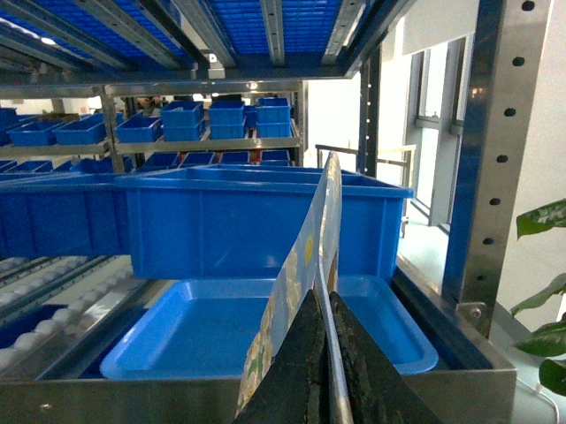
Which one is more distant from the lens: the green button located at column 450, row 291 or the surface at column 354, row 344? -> No green button visible
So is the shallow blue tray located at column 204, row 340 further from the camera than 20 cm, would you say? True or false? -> True
